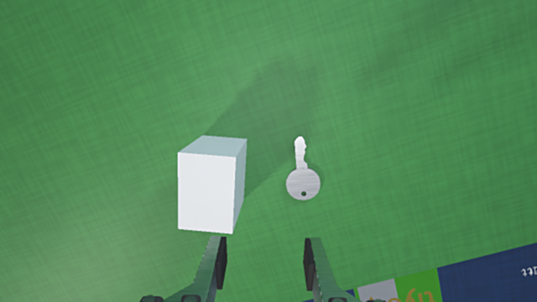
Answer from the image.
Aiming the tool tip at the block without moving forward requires 0.03 metres left and 0.02 metres up.
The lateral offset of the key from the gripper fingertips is 0.03 metres right.
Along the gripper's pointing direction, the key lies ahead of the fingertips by 0.08 metres.
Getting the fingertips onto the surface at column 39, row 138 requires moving 0.18 metres left, 0.02 metres up and 0.10 metres forward.
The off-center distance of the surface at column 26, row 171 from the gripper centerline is 0.19 metres left.
